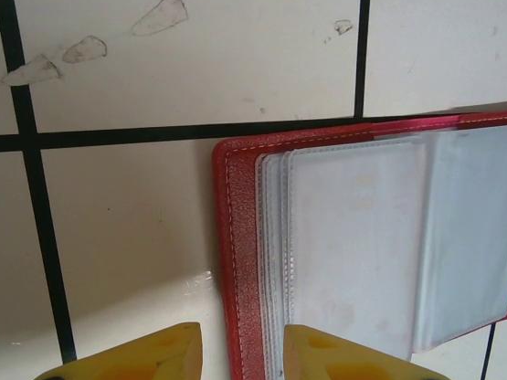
what's the forward distance to the wallet at pixel (378, 235) from the fingertips along the gripper's axis
Report lengths in millimeters. Digits only.
43
how far is the wallet at pixel (378, 235) off the gripper centerline, left or right in millimeters?
right 49
